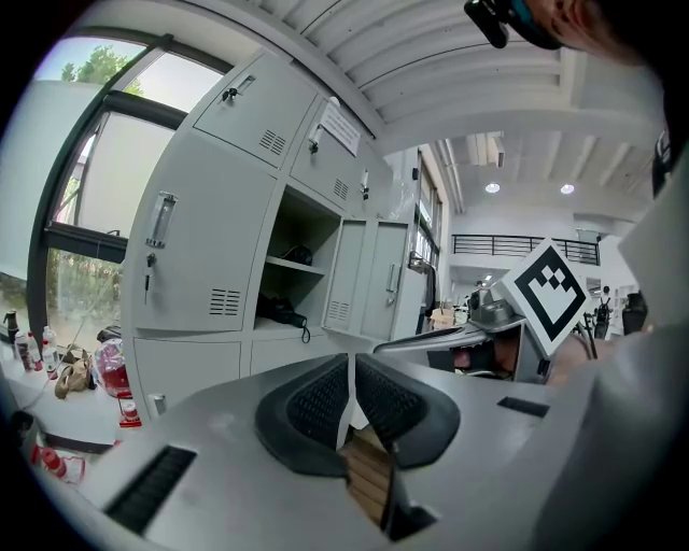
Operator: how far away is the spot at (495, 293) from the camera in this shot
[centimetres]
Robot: Approximately 13.0 centimetres
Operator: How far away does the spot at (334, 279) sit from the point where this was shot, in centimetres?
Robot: Approximately 59.2 centimetres
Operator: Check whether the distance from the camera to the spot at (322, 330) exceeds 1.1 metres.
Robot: No
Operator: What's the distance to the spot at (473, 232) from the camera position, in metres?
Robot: Approximately 5.509 metres
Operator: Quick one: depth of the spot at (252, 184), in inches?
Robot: Approximately 13.6 inches
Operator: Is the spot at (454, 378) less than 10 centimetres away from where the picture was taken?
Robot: Yes
